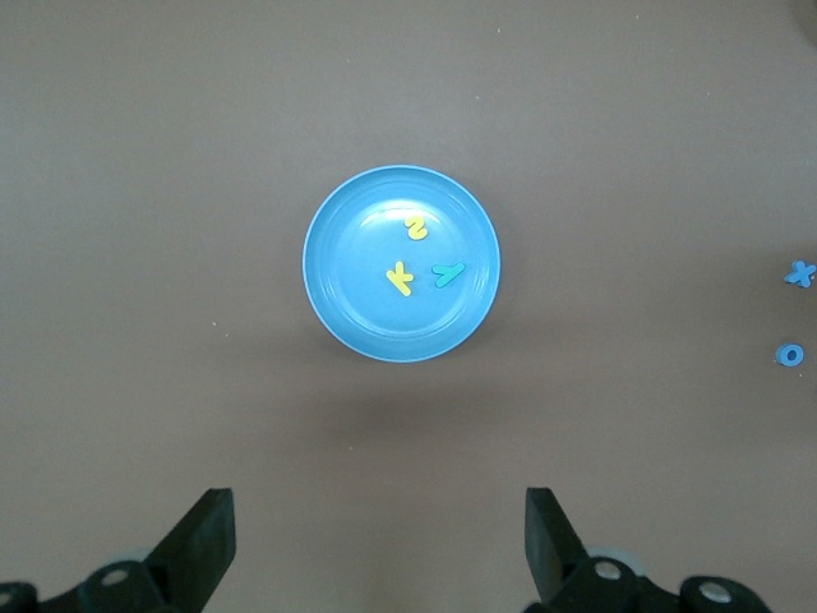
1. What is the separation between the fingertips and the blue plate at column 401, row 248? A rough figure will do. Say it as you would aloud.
Thirty-seven centimetres
